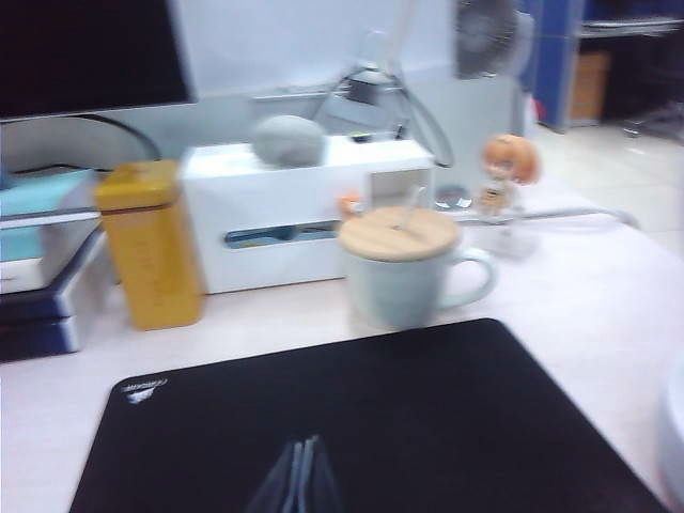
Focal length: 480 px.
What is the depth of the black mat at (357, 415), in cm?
32.7
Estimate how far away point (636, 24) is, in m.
3.437
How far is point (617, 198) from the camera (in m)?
2.437
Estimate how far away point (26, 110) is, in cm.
42.5
